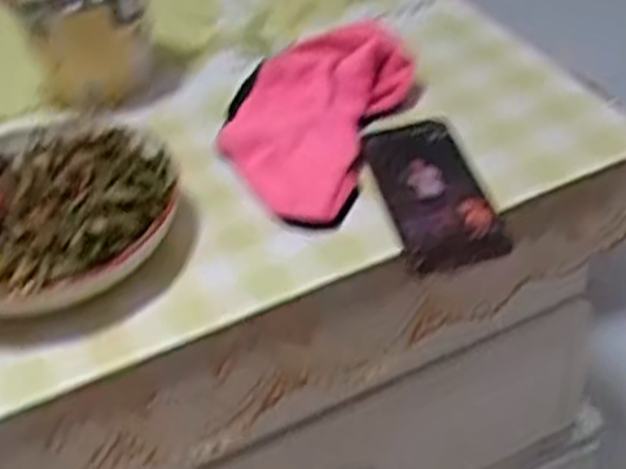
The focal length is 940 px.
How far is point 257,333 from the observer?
66.6 cm

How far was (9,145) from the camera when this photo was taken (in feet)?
2.62

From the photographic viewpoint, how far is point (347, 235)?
0.69 m

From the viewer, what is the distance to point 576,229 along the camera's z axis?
29.76 inches

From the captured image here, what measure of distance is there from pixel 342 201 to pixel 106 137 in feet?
0.66

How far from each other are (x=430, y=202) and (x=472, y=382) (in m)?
0.23

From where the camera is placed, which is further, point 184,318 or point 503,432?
point 503,432

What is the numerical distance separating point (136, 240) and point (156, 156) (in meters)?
0.10

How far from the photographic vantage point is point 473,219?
686 mm

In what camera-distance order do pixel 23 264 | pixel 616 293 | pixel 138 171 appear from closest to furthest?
1. pixel 23 264
2. pixel 138 171
3. pixel 616 293

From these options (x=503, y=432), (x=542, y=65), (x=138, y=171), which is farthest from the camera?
(x=503, y=432)

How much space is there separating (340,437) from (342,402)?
0.05 meters

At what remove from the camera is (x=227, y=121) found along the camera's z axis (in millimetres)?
842

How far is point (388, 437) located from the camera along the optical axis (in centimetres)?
82.5

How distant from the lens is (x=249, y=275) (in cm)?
69.5

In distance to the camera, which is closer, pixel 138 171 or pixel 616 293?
pixel 138 171

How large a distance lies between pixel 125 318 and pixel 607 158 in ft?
1.30

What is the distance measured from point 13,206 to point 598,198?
1.519ft

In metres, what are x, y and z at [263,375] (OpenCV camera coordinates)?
(-0.036, 0.103, 0.689)

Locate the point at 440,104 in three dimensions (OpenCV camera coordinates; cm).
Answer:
(11.2, -11.4, 83.1)

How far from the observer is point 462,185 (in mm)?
711

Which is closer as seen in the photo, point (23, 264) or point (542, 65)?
point (23, 264)

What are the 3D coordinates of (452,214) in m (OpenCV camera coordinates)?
(0.103, -0.015, 0.692)
